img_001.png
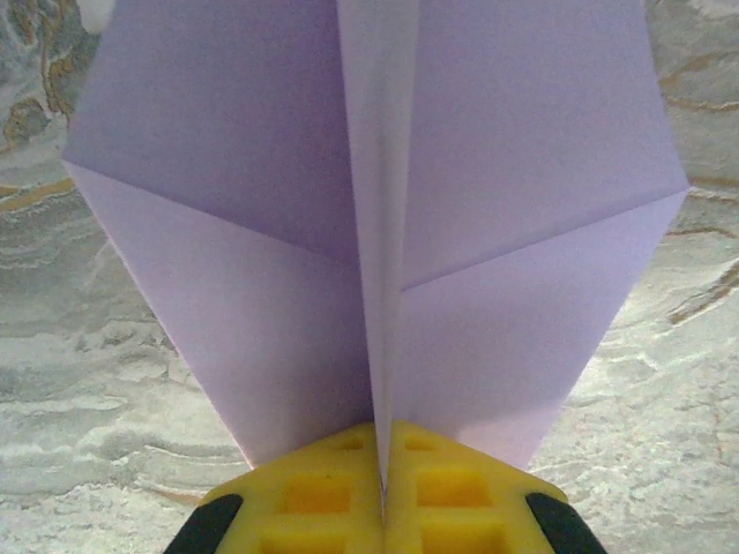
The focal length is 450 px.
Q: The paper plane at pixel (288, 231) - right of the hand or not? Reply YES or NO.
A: NO
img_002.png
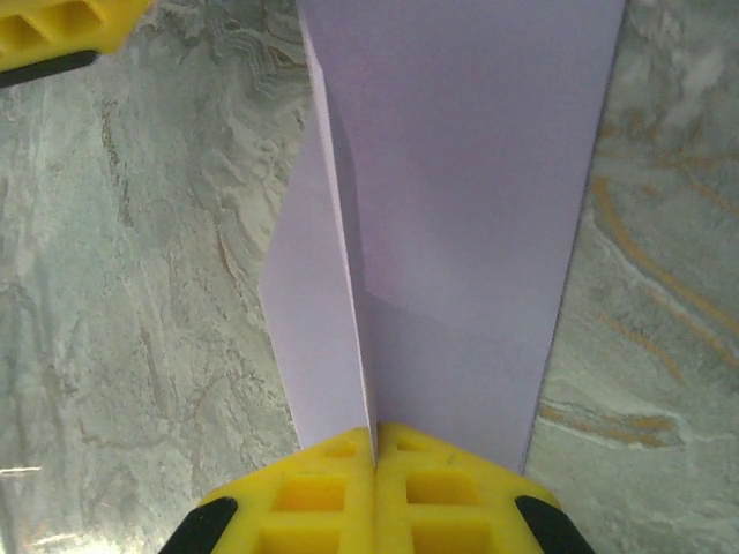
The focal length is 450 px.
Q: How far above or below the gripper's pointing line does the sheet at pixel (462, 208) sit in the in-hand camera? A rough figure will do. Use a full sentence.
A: The tool-frame vertical offset from the gripper line to the sheet at pixel (462, 208) comes out to 4 centimetres up.
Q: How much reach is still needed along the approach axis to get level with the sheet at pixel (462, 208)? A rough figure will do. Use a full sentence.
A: The forward distance from the fingertips along the gripper's pointing direction to the sheet at pixel (462, 208) is 4 centimetres.
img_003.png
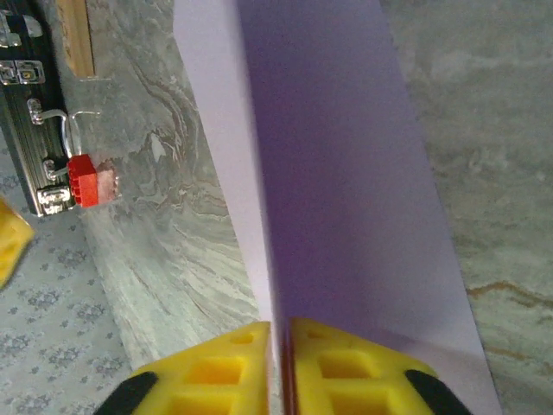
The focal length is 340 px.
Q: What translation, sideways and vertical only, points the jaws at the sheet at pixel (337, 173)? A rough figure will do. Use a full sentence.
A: Getting the TCP in line with the sheet at pixel (337, 173) takes 2 centimetres to the right and 4 centimetres up.
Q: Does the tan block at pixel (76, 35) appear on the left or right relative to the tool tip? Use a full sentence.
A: In this image, the tan block at pixel (76, 35) sits on the gripper's left.
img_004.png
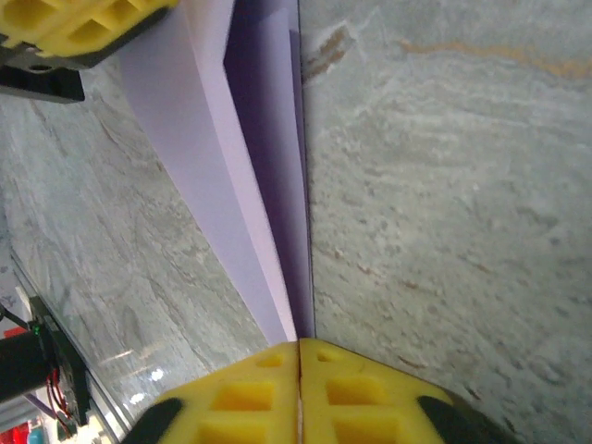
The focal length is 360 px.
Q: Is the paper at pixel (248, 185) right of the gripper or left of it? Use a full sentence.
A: Horizontally, the paper at pixel (248, 185) is offset from the gripper to the left.
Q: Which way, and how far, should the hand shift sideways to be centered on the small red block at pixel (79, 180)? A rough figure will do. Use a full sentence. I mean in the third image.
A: The left/right displacement of the small red block at pixel (79, 180) relative to the tool tip is 23 centimetres to the left.
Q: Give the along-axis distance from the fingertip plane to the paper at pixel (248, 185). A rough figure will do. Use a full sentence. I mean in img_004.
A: Measured along the approach axis, the fingertips are short of the paper at pixel (248, 185) by 3 centimetres.
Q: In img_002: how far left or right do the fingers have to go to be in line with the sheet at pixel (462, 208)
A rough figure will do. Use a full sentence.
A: Relative to the jaws, the side-to-side position of the sheet at pixel (462, 208) is 2 centimetres to the right.
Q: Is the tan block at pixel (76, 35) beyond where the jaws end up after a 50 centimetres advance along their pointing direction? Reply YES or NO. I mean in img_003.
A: NO
